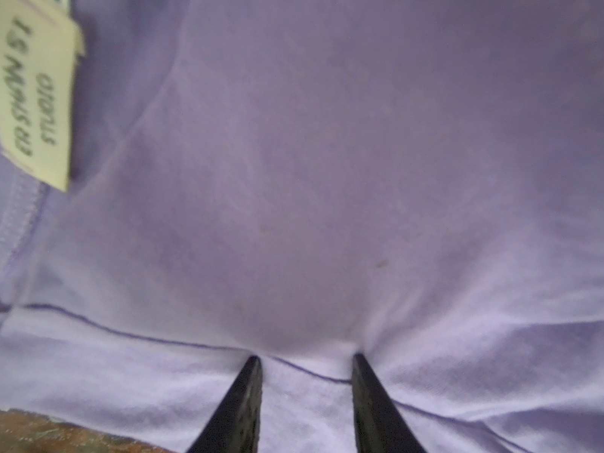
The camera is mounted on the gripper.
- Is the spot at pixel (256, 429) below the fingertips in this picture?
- yes
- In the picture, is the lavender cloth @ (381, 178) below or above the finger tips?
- above
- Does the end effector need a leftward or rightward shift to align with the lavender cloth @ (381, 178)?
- right
